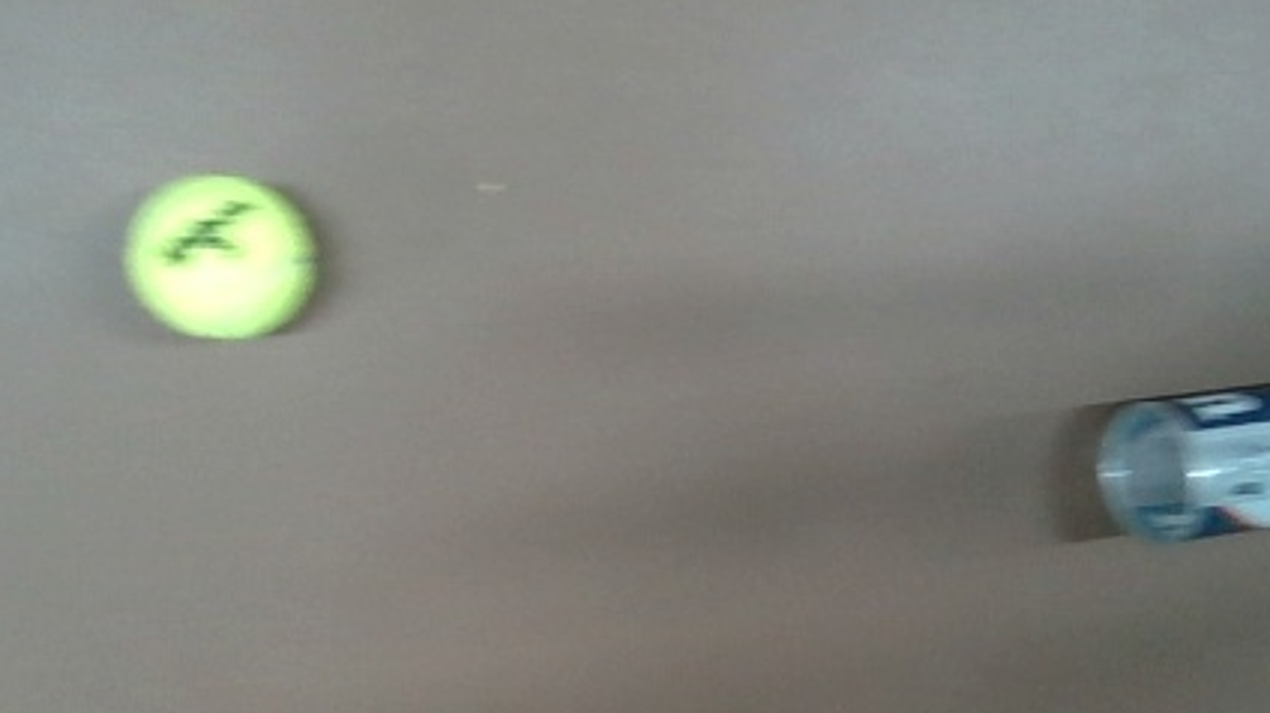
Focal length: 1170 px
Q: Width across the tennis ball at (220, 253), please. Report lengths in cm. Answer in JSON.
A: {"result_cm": 7.5}
